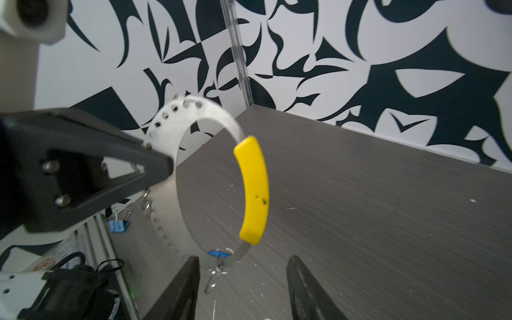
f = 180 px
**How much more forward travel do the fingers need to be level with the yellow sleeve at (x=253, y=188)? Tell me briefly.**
4.6 cm in the pointing direction.

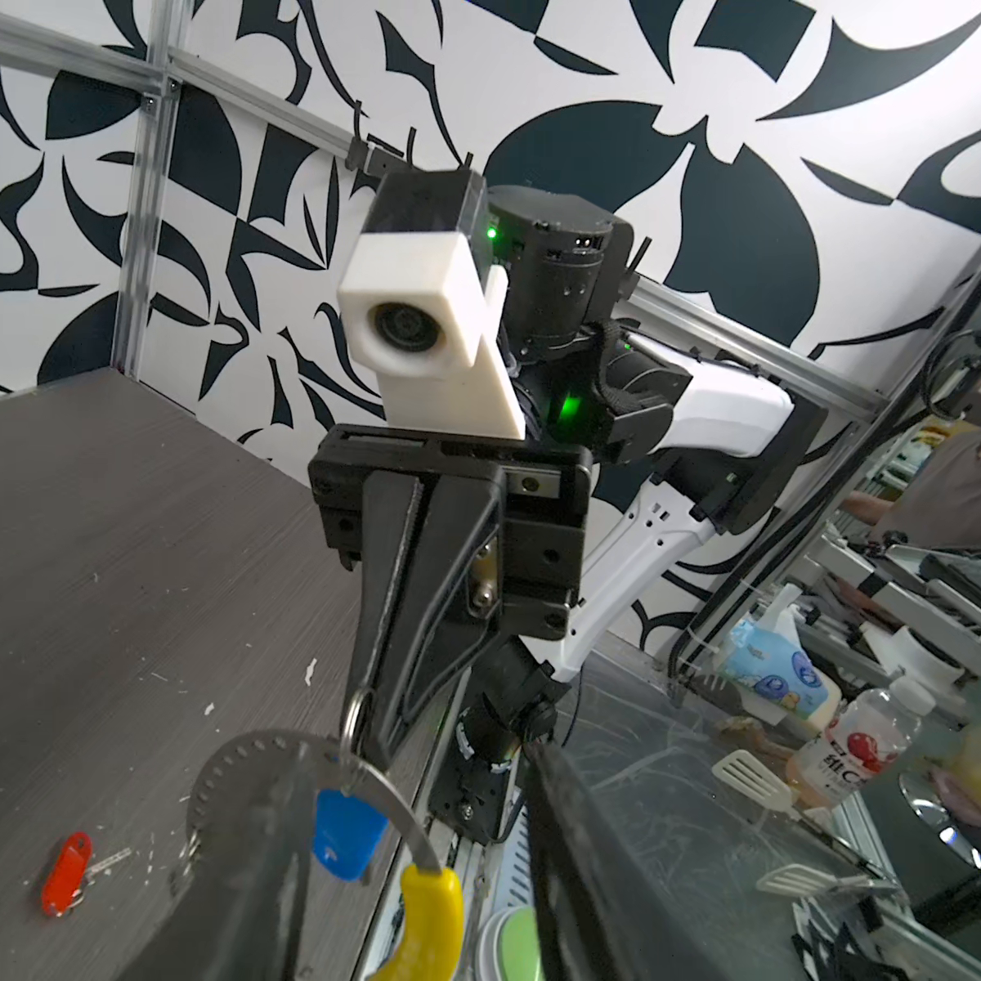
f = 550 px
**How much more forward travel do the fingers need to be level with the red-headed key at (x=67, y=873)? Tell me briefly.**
16.2 cm in the pointing direction.

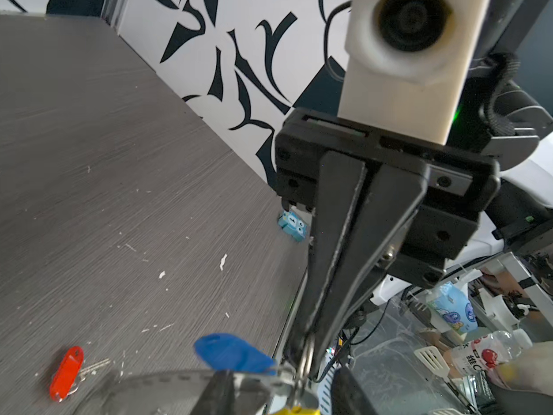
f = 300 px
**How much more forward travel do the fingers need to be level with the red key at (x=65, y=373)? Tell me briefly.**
14.1 cm in the pointing direction.

